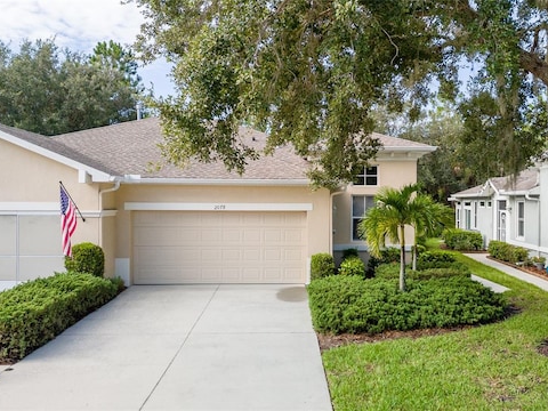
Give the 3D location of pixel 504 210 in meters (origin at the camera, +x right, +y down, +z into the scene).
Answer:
(10.97, 0.25, 20.18)

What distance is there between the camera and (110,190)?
38.8 feet

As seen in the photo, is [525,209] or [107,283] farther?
[525,209]

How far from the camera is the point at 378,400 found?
16.2ft

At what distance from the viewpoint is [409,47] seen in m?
7.15

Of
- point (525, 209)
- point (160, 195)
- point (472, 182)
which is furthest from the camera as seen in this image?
point (472, 182)

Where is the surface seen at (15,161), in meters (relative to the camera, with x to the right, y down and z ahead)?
(-6.56, -1.12, 11.59)

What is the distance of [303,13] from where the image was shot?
6427 mm

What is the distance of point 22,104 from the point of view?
78.6 feet

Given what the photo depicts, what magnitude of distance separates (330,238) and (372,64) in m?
6.51

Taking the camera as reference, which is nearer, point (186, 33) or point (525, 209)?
point (186, 33)

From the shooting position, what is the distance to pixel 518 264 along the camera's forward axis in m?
16.4

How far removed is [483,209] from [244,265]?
1608 centimetres

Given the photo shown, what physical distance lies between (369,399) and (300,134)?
417cm

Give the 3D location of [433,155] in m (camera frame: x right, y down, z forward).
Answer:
(10.98, -3.42, 29.48)

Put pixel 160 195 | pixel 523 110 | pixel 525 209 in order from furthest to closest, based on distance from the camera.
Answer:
pixel 525 209 → pixel 160 195 → pixel 523 110

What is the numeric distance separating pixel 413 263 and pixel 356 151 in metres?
3.57

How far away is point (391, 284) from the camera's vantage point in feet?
30.4

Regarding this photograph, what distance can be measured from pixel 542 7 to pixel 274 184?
769 cm

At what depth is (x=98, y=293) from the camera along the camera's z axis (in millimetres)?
10133

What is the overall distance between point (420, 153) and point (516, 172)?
592cm

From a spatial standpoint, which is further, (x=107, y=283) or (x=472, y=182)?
(x=472, y=182)

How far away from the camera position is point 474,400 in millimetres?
4836
